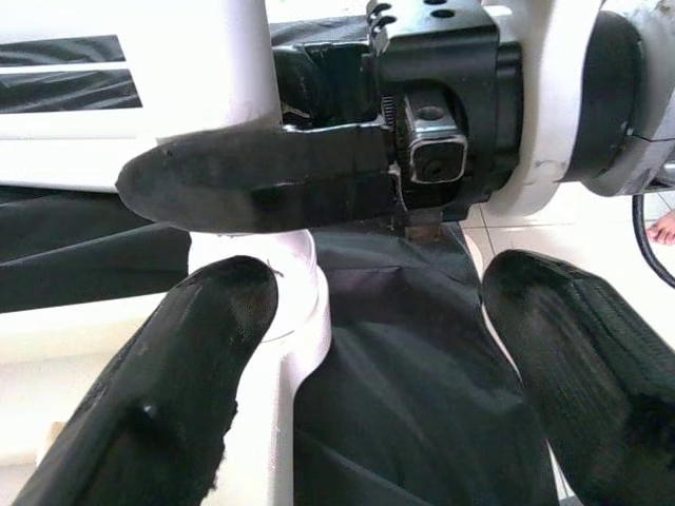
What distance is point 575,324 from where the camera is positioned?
6.8 cm

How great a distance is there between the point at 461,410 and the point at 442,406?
0.033ft

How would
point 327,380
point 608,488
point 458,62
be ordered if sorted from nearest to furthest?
point 608,488 < point 458,62 < point 327,380

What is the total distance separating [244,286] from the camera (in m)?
0.087

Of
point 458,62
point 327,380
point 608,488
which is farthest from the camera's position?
point 327,380

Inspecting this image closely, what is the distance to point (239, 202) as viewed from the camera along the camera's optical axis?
0.324ft

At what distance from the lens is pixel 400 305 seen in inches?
10.94

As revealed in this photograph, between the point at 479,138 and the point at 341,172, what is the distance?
0.102 feet

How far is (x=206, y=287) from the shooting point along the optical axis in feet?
0.262

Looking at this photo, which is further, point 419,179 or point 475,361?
point 475,361

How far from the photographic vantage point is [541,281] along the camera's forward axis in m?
0.078

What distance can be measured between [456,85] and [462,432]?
0.606 ft

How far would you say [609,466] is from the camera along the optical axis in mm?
62

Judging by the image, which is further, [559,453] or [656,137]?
[656,137]

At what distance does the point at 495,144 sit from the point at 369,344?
0.607ft

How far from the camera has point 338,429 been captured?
22.0 cm

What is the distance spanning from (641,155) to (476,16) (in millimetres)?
57

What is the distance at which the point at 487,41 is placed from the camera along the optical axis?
3.52 inches

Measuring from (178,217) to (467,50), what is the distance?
7.6cm

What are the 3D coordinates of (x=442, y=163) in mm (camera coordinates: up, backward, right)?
(18, -86, 20)

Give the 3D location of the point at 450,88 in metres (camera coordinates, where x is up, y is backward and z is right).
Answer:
(0.035, -0.091, 0.023)

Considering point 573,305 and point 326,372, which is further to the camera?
point 326,372

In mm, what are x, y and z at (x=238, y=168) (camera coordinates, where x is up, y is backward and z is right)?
(19, -97, -24)
